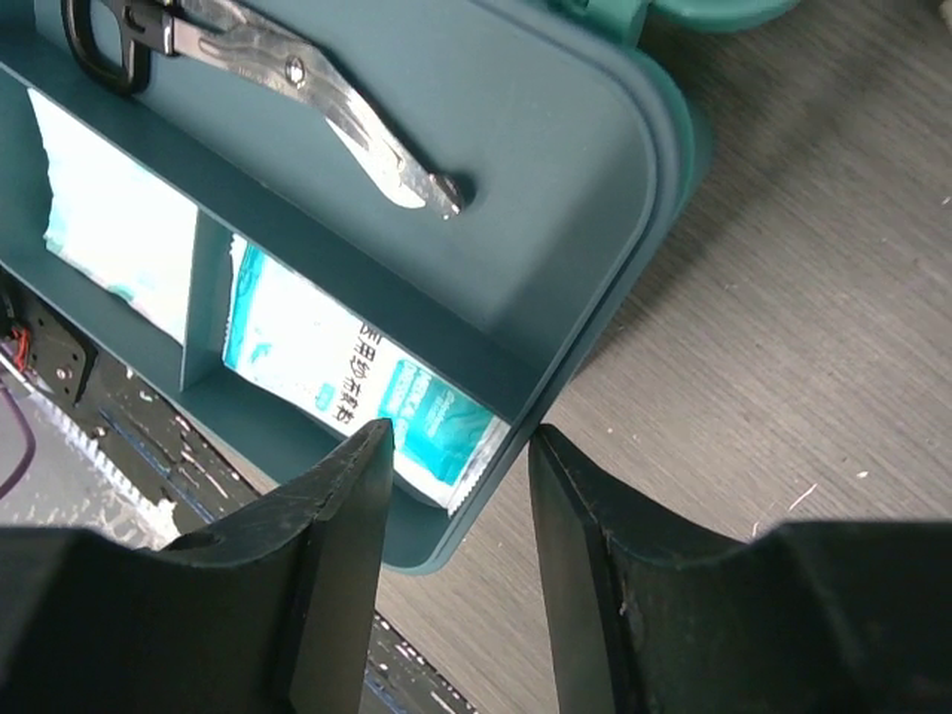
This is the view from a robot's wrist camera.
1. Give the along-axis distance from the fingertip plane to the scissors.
86mm
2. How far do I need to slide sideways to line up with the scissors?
left 57mm
